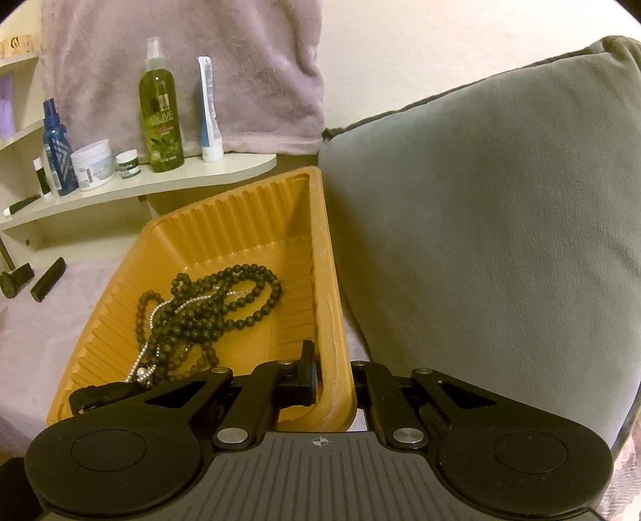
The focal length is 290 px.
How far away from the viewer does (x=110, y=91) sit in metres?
0.274

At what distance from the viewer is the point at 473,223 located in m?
0.158

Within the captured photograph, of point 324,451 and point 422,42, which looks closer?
point 324,451

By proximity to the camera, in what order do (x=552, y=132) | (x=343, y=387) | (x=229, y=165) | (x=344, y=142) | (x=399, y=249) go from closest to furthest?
(x=343, y=387) < (x=552, y=132) < (x=399, y=249) < (x=344, y=142) < (x=229, y=165)

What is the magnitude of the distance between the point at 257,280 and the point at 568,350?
0.237 metres

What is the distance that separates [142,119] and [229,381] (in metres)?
0.401

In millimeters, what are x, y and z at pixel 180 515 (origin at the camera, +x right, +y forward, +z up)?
(-23, 33, -38)

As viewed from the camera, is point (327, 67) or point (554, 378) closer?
point (554, 378)

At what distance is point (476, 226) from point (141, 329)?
26.2 cm

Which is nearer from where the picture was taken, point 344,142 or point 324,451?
point 324,451

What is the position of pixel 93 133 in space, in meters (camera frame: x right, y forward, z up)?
(-0.331, 0.305, 0.208)

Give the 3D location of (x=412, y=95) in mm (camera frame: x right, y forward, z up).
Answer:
(138, 379, 273)

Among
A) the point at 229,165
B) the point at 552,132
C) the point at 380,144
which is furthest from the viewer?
the point at 229,165

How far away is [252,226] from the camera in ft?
0.939

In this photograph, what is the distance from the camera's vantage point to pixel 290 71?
12.12 inches

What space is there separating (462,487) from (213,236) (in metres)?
0.292

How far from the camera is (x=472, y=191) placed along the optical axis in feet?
0.513

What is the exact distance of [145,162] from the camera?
1.159 feet

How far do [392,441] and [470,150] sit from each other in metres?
0.169

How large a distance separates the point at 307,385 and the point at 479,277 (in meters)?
0.123

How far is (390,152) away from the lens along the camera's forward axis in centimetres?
21.6

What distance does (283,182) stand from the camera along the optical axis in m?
0.264

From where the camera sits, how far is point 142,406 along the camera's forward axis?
2.42 inches
